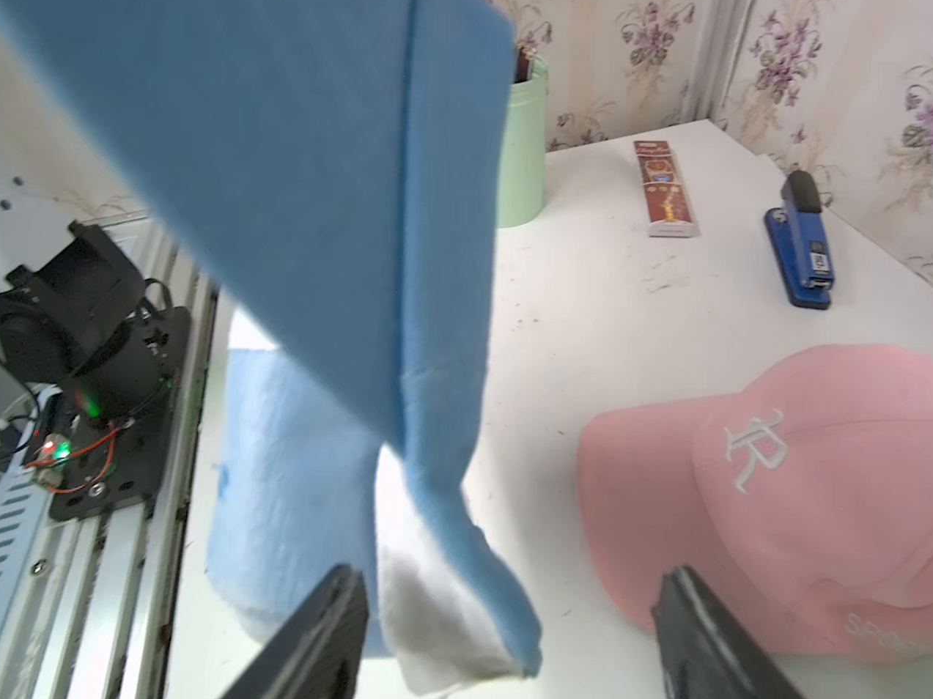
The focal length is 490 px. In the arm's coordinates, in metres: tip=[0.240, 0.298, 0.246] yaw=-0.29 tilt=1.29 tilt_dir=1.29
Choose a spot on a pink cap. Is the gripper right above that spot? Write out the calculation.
Pink cap: pixel (836, 488)
Spot straight below the gripper: (504, 591)
Offset right in the image ~ 0.175 m
Offset up in the image ~ 0.100 m
Image right, in the arm's axes = (cos(yaw), sin(yaw)) = (cos(-0.29), sin(-0.29)) = (0.958, -0.286)
Image up, in the arm's axes = (-sin(yaw), cos(yaw)) = (0.286, 0.958)
Move = offset right * image right + offset up * image up = 0.175 * (0.958, -0.286) + 0.100 * (0.286, 0.958) = (0.196, 0.046) m
Goal = tip + move = (0.240, 0.298) + (0.196, 0.046) = (0.436, 0.344) m
Length of the move = sqrt(0.196**2 + 0.046**2) = 0.201 m
Lined up (within 0.02 m)? 0.201 >= 0.02, so no
